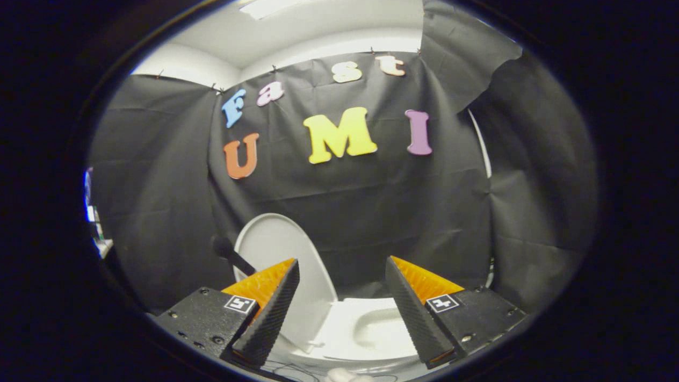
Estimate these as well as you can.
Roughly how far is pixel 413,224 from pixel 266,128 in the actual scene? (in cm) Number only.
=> 116.8
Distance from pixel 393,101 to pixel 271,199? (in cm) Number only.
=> 105.9
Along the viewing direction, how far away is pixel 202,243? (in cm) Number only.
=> 93.0
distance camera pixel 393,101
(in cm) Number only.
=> 90.7
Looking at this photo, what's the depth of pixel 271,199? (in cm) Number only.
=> 105.3
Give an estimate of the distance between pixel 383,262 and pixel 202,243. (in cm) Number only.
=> 132.0
